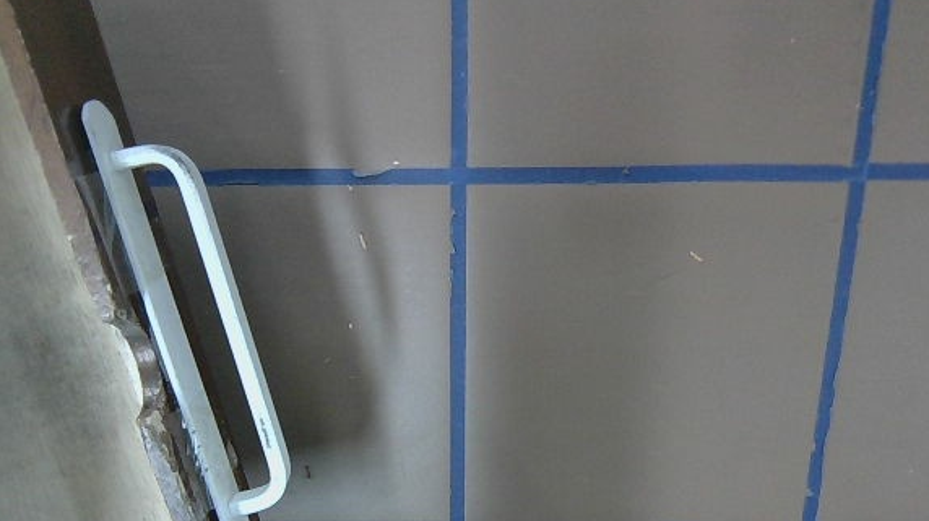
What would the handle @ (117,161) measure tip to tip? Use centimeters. 16.4
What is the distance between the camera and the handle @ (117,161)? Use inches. 12.0
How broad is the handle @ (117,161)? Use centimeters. 3.8
